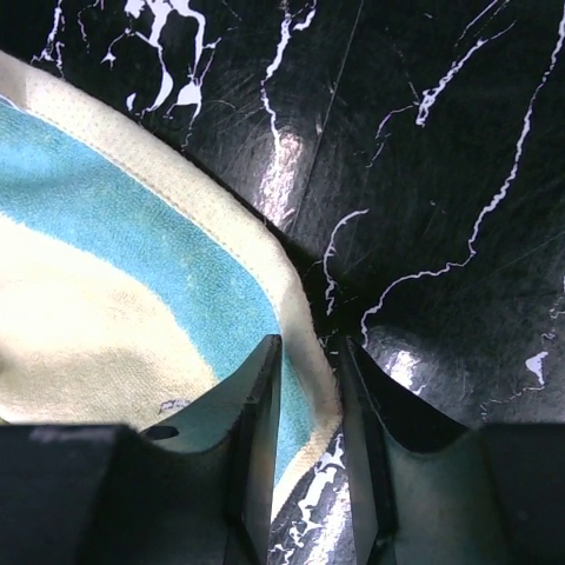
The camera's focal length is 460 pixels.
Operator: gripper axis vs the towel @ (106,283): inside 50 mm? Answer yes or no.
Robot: No.
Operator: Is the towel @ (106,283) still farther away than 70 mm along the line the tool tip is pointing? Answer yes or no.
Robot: No.
